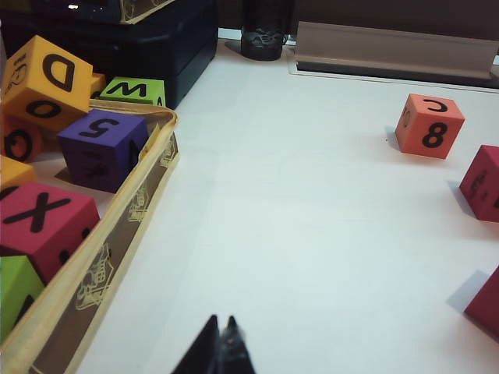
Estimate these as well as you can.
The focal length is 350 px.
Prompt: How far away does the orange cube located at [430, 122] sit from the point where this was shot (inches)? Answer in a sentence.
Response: From the lens, the orange cube located at [430, 122] is about 15.0 inches away.

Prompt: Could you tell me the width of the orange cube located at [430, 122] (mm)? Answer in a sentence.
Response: To grasp the orange cube located at [430, 122], the gripper must open about 65 millimeters.

